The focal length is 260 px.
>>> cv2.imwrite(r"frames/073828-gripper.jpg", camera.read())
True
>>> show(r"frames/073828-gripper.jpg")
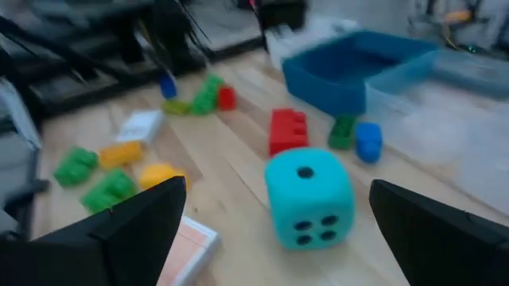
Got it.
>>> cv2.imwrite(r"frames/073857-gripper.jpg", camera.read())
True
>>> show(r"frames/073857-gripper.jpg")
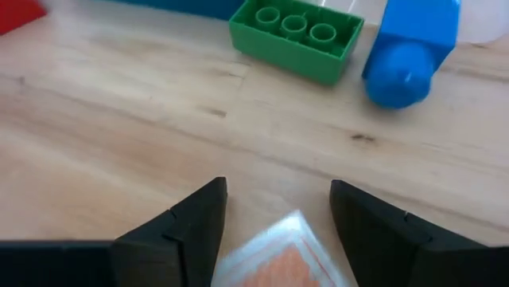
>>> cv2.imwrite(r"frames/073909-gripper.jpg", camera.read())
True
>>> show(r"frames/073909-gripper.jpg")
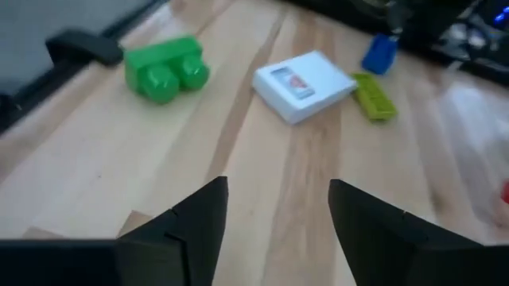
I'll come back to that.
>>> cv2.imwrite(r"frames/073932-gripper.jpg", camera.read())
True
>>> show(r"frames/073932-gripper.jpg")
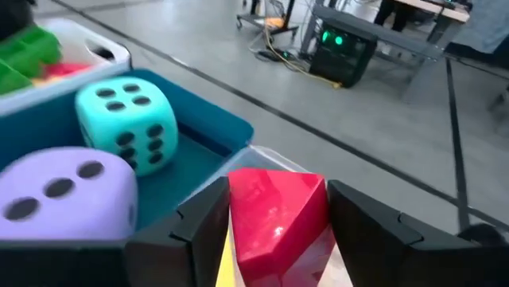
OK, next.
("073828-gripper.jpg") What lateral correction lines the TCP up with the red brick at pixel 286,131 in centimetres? Right 3.7 cm
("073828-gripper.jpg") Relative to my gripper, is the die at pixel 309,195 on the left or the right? Right
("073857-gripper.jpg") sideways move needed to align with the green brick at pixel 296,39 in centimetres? Right 1.1 cm
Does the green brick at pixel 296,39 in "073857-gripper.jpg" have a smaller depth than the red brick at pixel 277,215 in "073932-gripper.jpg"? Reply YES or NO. NO
